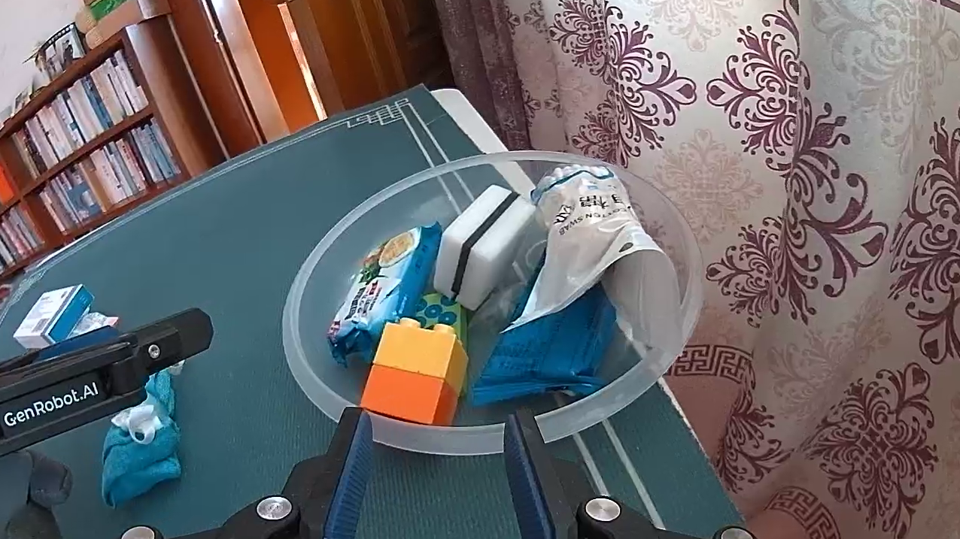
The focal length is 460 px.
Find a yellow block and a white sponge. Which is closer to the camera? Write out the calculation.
Yellow block: at (431, 352), depth ≈ 18.5 cm
White sponge: at (477, 249), depth ≈ 21.6 cm
Comparison: 18.5 < 21.6
Answer: yellow block
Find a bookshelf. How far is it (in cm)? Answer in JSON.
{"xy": [117, 131], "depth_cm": 113.3}
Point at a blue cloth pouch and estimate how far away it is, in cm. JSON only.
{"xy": [142, 436], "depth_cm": 20.4}
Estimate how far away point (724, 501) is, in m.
0.145
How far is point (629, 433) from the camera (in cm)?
18.3
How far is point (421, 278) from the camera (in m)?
0.250
